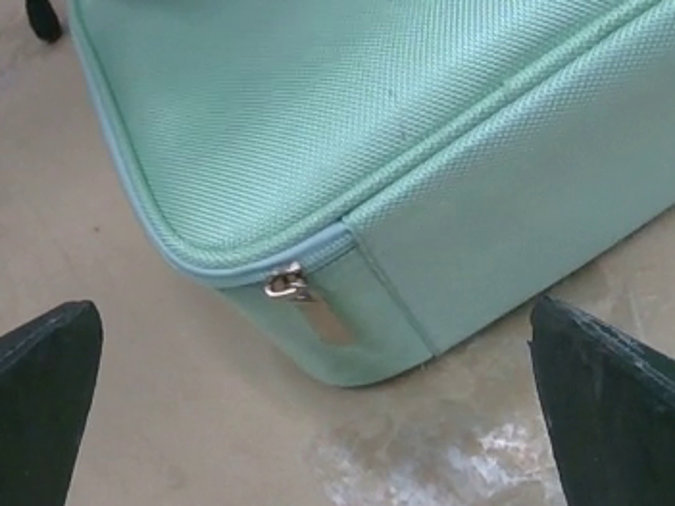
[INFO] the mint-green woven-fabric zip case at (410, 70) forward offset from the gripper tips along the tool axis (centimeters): 9
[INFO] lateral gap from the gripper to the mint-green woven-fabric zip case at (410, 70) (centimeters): 3 right
